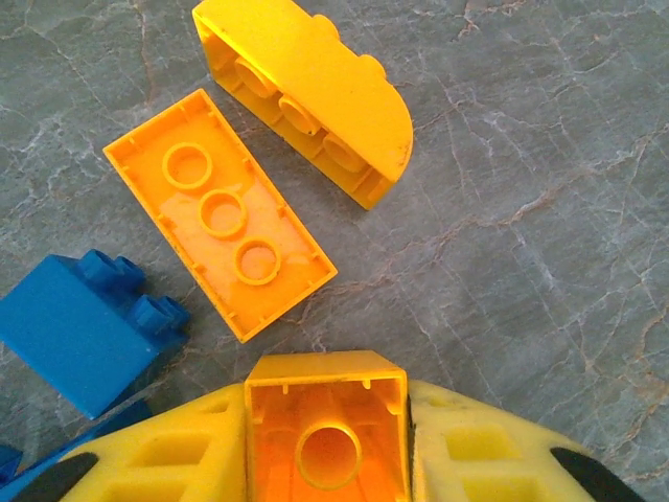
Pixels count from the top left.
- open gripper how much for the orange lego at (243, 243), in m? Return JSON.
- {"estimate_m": 0.031}
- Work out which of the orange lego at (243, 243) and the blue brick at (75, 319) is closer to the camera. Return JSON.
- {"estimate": "blue brick"}
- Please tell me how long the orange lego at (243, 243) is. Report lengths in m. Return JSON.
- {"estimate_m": 0.063}
